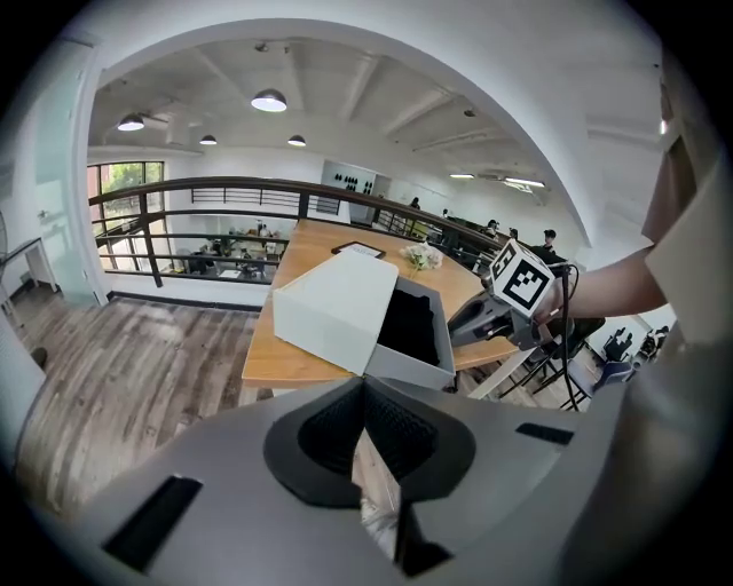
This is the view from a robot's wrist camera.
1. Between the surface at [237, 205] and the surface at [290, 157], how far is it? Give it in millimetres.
roughly 2595 millimetres
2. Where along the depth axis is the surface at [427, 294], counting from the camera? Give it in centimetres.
roughly 38.5 centimetres
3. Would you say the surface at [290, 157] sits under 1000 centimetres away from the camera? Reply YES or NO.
YES
